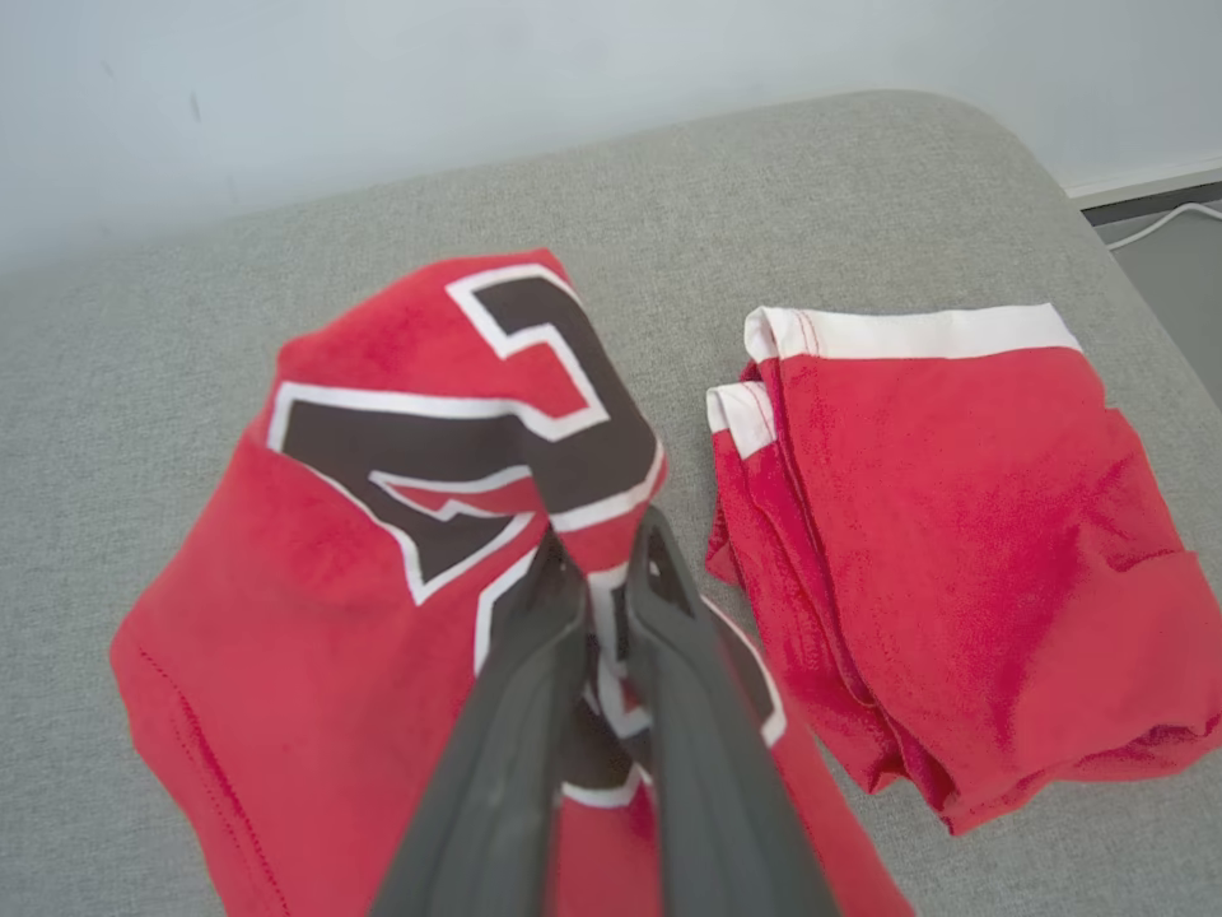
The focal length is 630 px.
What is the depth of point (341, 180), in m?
0.45
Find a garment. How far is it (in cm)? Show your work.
Location: (948, 545)
Opposite edges: (832, 313), (1056, 778)
Apparent span = √((1056 - 832)² + (778 - 313)²) = 516 px
Real span ≈ 14.9 cm
Distance = focal length · real span / apparent span = 630 · 14.9 / 516 = 18.2 cm
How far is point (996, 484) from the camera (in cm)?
20.4
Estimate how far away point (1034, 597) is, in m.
0.19
